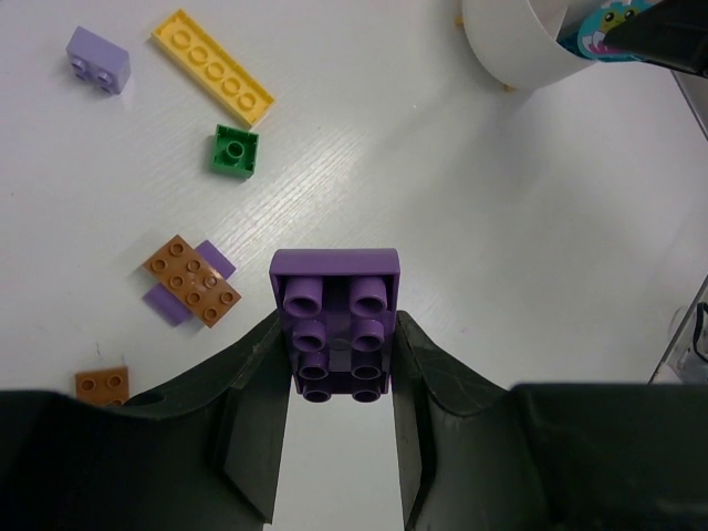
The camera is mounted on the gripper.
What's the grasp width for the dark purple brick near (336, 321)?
Approximately 3 cm
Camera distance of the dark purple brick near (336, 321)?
Approximately 12 cm
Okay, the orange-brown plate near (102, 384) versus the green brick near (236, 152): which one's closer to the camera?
The orange-brown plate
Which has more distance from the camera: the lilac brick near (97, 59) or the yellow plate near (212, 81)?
The yellow plate
